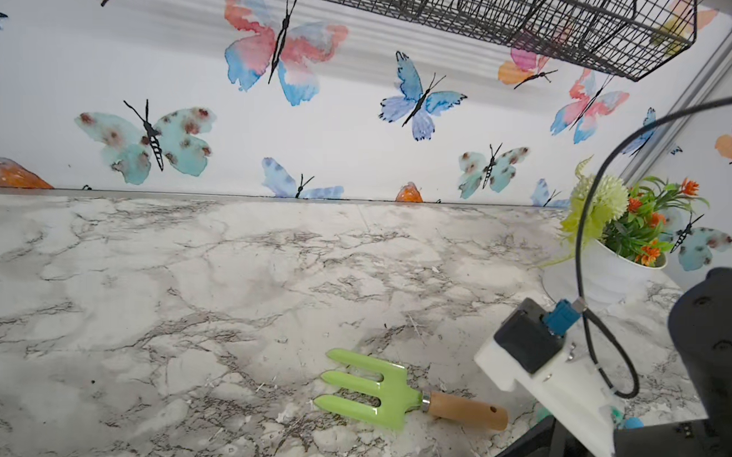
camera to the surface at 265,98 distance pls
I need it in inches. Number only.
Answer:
19.7
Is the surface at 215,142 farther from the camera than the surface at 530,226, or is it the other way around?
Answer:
surface at 530,226
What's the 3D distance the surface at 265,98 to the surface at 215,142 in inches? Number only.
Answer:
3.4
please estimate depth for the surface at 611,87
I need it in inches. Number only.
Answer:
27.4
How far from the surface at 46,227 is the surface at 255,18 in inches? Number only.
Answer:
12.4
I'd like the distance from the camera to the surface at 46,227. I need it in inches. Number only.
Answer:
16.1
